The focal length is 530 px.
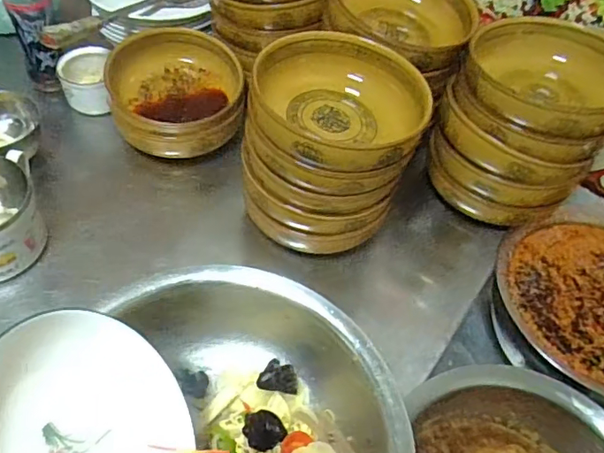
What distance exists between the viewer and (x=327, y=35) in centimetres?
60.5

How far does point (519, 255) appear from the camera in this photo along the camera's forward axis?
77.1 cm

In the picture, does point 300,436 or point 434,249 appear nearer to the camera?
point 300,436

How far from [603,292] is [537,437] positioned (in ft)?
0.70

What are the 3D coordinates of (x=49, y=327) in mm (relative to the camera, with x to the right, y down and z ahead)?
(-192, 77, 392)

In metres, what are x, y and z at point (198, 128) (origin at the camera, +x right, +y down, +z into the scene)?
(-0.148, -0.140, 0.755)

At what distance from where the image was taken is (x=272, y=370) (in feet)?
1.91

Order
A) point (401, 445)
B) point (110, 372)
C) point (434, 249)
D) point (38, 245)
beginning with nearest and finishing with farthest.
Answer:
point (110, 372)
point (401, 445)
point (38, 245)
point (434, 249)

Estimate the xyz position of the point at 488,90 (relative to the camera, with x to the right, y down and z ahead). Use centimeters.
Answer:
(22.1, -16.2, 65.4)

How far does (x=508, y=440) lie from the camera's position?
0.68m

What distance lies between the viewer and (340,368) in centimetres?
54.5

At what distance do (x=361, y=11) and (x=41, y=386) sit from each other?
63.0cm

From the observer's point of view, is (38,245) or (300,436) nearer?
(300,436)

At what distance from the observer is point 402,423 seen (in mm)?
486

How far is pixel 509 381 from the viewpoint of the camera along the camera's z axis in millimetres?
608

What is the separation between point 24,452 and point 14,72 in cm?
83.5

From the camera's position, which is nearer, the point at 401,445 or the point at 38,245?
the point at 401,445

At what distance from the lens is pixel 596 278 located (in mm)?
757

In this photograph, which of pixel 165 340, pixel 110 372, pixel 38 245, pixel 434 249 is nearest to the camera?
pixel 110 372

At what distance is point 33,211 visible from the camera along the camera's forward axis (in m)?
0.62

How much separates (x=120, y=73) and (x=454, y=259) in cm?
55.2

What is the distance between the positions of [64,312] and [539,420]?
56.8 cm

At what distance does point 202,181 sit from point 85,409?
44.5cm
